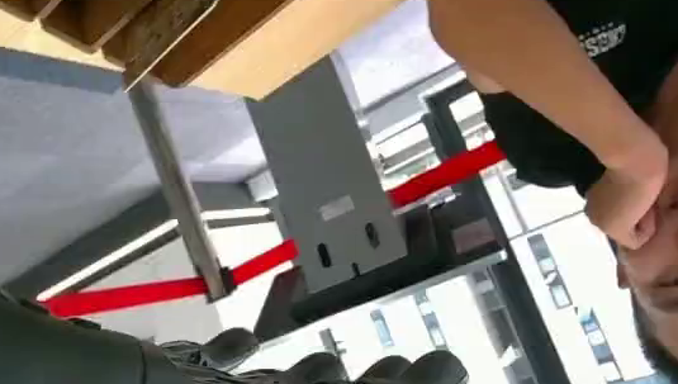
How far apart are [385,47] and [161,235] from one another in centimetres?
173.8

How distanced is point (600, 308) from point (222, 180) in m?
2.579

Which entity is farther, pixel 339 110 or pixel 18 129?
pixel 18 129

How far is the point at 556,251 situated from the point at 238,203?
7.063 feet

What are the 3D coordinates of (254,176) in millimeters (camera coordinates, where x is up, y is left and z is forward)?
(105, 612, 3926)

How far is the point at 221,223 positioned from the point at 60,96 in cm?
173.7

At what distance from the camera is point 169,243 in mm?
3309

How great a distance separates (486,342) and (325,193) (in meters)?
3.160

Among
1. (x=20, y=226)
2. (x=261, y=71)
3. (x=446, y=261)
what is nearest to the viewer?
(x=261, y=71)

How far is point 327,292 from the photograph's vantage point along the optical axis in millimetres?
1039

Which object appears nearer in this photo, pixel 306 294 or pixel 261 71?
pixel 261 71

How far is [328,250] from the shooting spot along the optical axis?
1060 mm

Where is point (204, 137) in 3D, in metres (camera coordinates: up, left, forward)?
(0.284, 0.709, 2.879)

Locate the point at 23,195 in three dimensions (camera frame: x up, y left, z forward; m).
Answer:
(-0.018, 1.542, 2.604)

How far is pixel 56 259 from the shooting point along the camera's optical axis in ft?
11.984

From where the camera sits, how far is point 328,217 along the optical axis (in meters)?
1.073

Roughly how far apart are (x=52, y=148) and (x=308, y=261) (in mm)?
1720

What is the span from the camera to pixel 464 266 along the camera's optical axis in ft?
3.116

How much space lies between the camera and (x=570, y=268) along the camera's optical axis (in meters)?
3.552

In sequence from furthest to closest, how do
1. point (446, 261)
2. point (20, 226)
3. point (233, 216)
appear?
point (233, 216) → point (20, 226) → point (446, 261)

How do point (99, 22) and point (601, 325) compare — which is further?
point (601, 325)

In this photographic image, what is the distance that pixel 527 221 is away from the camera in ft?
13.201

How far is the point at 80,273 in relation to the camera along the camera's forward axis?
356.4 cm
